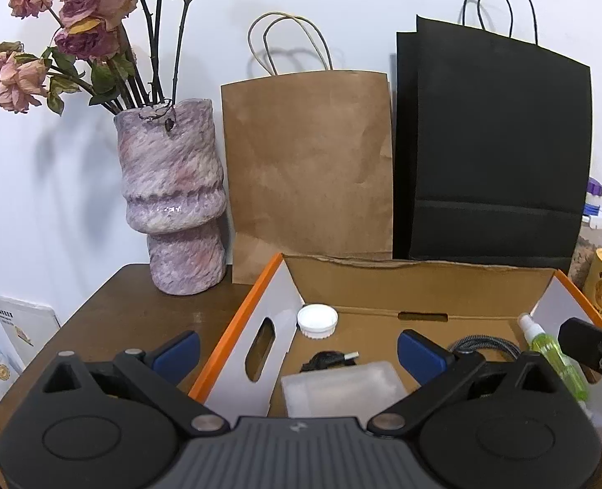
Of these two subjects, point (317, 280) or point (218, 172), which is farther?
point (218, 172)

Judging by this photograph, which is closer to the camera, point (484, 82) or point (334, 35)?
point (484, 82)

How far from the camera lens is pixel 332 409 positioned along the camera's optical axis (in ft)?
0.590

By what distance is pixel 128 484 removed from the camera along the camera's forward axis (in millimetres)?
34

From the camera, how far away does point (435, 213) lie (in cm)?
30.9

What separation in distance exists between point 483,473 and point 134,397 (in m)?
0.089

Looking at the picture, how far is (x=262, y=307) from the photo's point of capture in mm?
260

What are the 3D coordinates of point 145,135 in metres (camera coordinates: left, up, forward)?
(0.165, 0.118, 0.287)

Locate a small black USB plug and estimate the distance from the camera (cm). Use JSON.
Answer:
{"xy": [330, 359], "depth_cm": 25.9}

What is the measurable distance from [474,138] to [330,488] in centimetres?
33.3

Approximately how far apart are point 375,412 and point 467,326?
19.0 centimetres

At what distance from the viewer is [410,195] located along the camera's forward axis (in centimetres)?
31.9

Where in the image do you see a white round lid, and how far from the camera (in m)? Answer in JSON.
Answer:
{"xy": [317, 320], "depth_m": 0.306}

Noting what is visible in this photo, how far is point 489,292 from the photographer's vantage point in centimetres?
29.7

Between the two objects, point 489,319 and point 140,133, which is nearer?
point 140,133

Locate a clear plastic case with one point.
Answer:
(343, 388)

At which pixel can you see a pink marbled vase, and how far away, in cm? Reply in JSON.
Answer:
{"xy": [173, 199], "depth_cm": 32.3}

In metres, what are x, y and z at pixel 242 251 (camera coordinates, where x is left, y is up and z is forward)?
(0.077, -0.010, 0.408)

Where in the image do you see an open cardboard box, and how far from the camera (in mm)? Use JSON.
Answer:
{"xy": [422, 286], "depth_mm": 313}

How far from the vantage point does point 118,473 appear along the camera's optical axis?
0.036 m

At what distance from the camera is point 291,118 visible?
34.0 cm

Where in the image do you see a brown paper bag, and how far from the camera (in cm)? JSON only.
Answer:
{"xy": [308, 166], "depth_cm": 35.0}

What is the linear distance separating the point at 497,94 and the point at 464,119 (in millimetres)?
53
